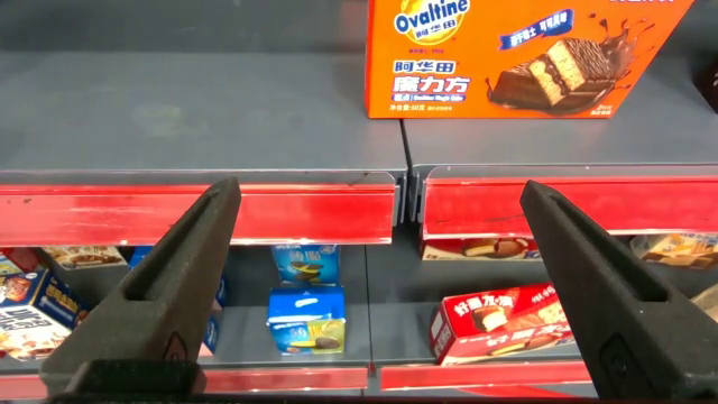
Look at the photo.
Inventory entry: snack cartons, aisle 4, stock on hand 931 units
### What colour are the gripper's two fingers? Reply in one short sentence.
The gripper's fingers are black.

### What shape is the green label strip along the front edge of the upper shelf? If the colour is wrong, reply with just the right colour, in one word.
Red

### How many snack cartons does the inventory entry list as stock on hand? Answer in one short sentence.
The entry lists 931 units on hand.

### How far away from the viewer does the spot at (58, 317) sit?
47 cm from the camera.

### Give me the range from the camera to the orange box @ (516, 56).
Somewhere near 22 cm.

### The spot at (570, 183) vs the spot at (106, 65): is the first one nearer the camera?
yes

### please estimate depth for the spot at (104, 269)
Close to 63 cm.

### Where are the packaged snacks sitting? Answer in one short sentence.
They are on grey store-style shelves.

